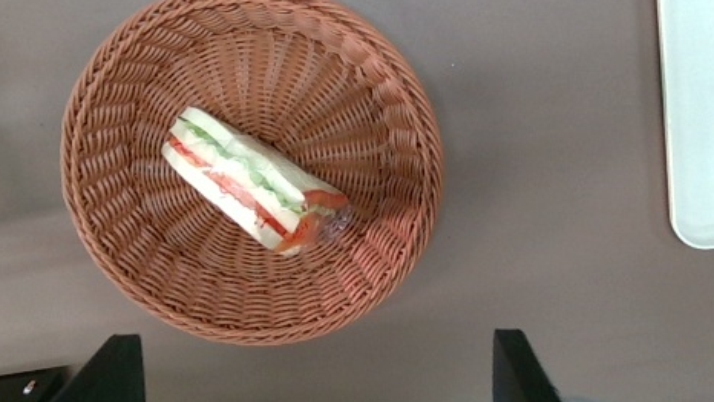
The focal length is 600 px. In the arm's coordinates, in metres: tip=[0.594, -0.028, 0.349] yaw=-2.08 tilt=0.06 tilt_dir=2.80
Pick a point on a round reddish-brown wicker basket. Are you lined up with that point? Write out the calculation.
Round reddish-brown wicker basket: pixel (124, 252)
Spot straight below the gripper: (336, 93)
Error right in the picture ~ -0.178 m
Error up in the picture ~ -0.125 m
Picture right, in the arm's axes = (cos(yaw), sin(yaw)) = (cos(-2.08), sin(-2.08)) = (-0.487, -0.873)
Picture up, in the arm's axes = (-sin(yaw), cos(yaw)) = (0.873, -0.487)
Move = error right * picture right + error up * picture up = -0.178 * (-0.487, -0.873) + (-0.125) * (0.873, -0.487) = (-0.022, 0.216) m
Goal = tip + move = (0.594, -0.028) + (-0.022, 0.216) = (0.572, 0.188) m
Length of the move = sqrt((-0.022)**2 + 0.216**2) = 0.217 m
Lined up (within 0.02 m)? 0.217 >= 0.02, so no
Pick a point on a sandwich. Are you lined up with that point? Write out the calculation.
Sandwich: pixel (253, 184)
Spot straight below the gripper: (336, 93)
Error right in the picture ~ -0.057 m
Error up in the picture ~ -0.046 m
Picture right, in the arm's axes = (cos(yaw), sin(yaw)) = (cos(-2.08), sin(-2.08)) = (-0.487, -0.873)
Picture up, in the arm's axes = (-sin(yaw), cos(yaw)) = (0.873, -0.487)
Move = error right * picture right + error up * picture up = -0.057 * (-0.487, -0.873) + (-0.046) * (0.873, -0.487) = (-0.012, 0.072) m
Goal = tip + move = (0.594, -0.028) + (-0.012, 0.072) = (0.582, 0.044) m
Length of the move = sqrt((-0.012)**2 + 0.072**2) = 0.073 m
Lined up (within 0.02 m)? 0.073 >= 0.02, so no
